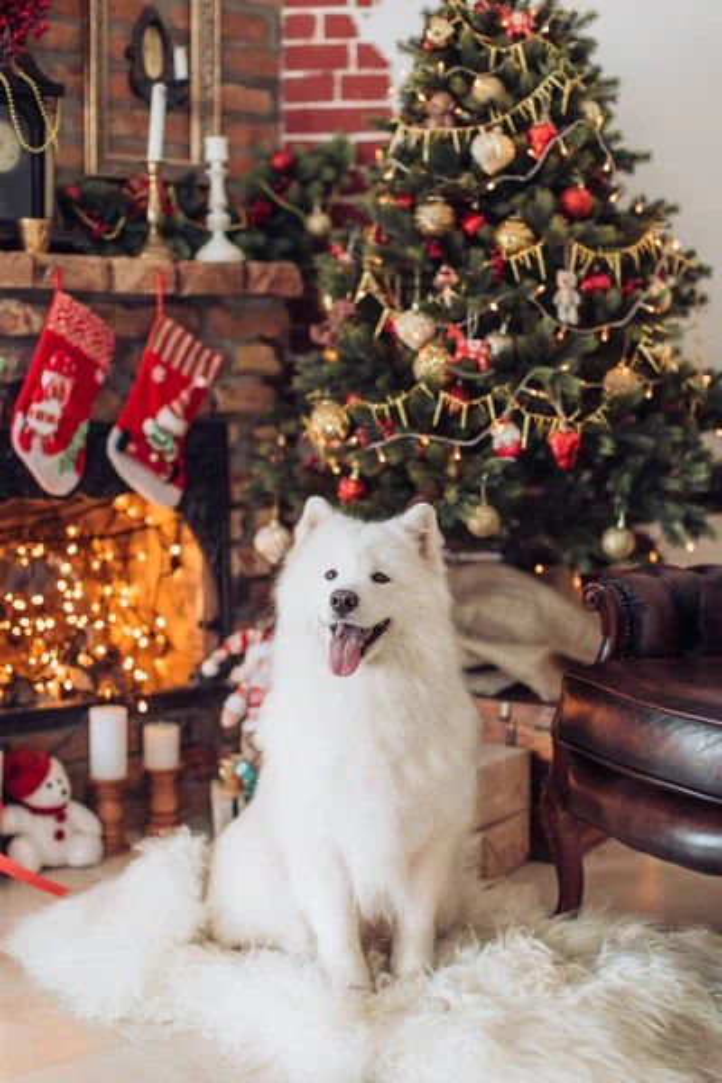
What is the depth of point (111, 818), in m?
3.631
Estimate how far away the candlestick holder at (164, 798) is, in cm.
377.3
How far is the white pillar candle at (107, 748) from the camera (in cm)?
361.7
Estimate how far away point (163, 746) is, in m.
3.758
